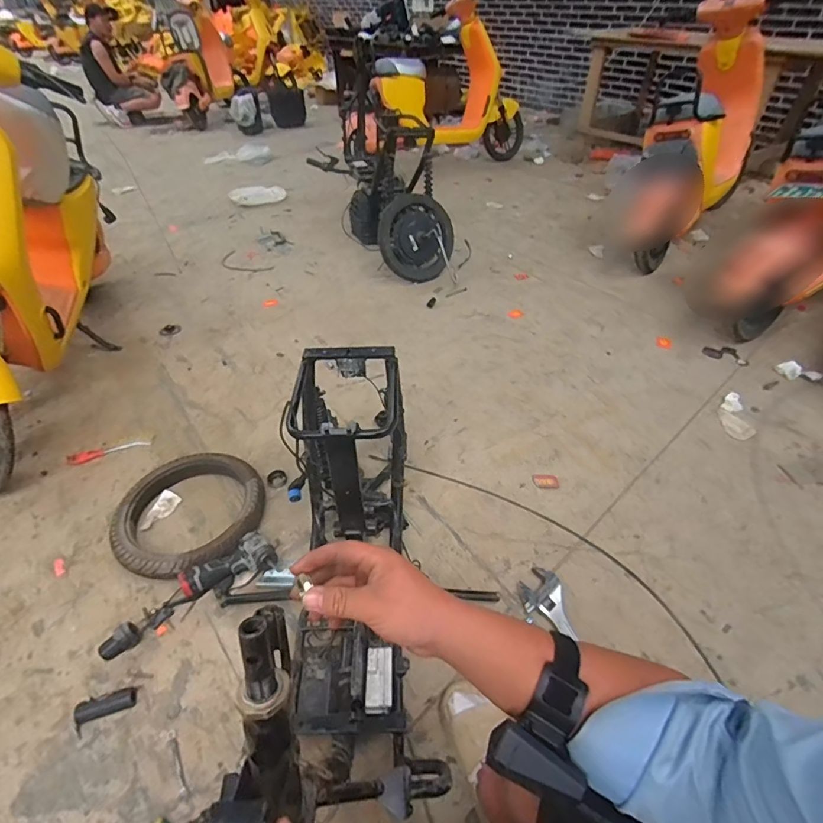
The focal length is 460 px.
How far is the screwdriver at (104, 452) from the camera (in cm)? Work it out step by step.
Opposite edges: (68, 464), (149, 441)
Actual size parallel to the image plane ~ 25.7 cm
Apparent size = sqrt((149 - 68)**2 + (464 - 441)**2) = 84 px
Depth = focal length * actual size / apparent size = 460 * 25.7 / 84 = 140.7 cm
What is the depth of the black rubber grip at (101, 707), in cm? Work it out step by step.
Opposite edges: (73, 717), (137, 693)
Actual size parallel to the image plane ~ 13.0 cm
Apparent size = sqrt((137 - 73)**2 + (717 - 693)**2) = 68 px
Depth = focal length * actual size / apparent size = 460 * 13.0 / 68 = 87.9 cm
